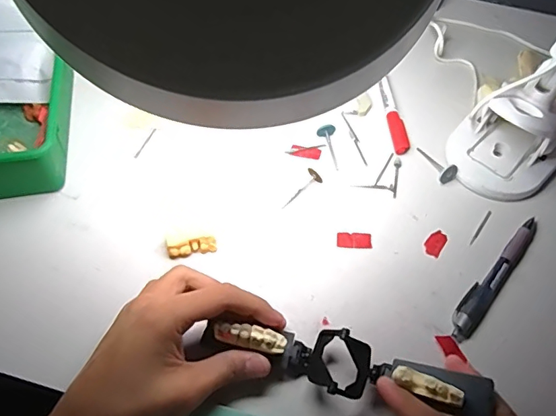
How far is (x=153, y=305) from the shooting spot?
1.012ft

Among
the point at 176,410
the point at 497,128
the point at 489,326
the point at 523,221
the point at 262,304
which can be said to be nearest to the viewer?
the point at 176,410

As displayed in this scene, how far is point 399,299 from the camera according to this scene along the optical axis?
38.2cm

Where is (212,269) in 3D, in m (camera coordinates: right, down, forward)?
(-0.053, 0.049, 0.396)

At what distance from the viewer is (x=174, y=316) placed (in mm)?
303

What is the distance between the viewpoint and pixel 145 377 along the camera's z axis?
291 mm

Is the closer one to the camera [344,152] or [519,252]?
[519,252]

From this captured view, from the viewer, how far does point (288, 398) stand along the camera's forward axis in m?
0.340

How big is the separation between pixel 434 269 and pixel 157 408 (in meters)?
0.237

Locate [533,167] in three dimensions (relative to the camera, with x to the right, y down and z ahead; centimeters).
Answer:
(24.3, -3.9, 44.1)

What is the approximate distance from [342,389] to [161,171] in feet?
0.816

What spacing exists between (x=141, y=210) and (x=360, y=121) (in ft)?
0.754

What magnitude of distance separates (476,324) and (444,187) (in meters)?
0.131

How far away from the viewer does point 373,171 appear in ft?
1.479

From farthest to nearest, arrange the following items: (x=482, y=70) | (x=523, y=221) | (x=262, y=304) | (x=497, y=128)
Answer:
(x=482, y=70) > (x=497, y=128) > (x=523, y=221) > (x=262, y=304)

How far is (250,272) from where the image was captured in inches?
15.49

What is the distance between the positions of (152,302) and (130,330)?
0.070 feet

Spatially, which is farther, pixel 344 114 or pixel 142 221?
pixel 344 114

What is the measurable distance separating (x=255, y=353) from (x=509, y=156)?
30.5cm

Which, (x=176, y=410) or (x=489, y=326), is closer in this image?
(x=176, y=410)

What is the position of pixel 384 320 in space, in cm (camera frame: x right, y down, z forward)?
(8.3, 8.7, 37.2)

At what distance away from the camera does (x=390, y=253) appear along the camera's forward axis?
1.325 feet

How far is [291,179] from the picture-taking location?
0.439 meters
